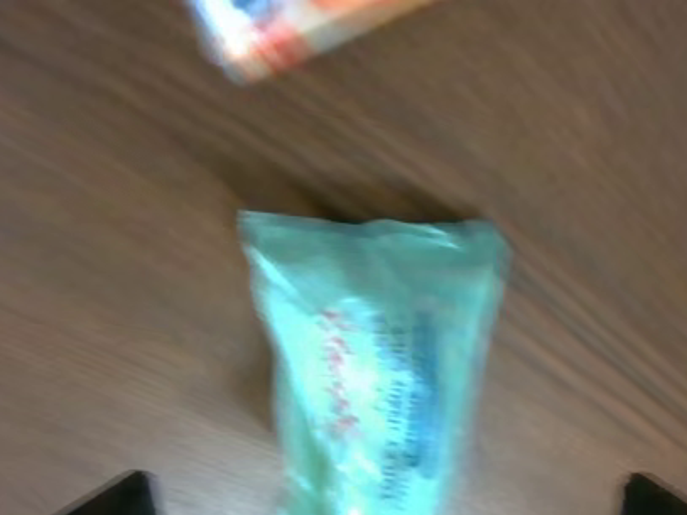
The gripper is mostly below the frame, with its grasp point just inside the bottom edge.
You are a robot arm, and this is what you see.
Query: fingertips to the green packet, forward component along the gripper's axis only? [m] Number only.
Result: 0.074
Query: In the gripper's own frame, what is the left/right and up/down move toward the green packet? [m] Number only. Positive means right and up.
Result: -0.001, +0.009
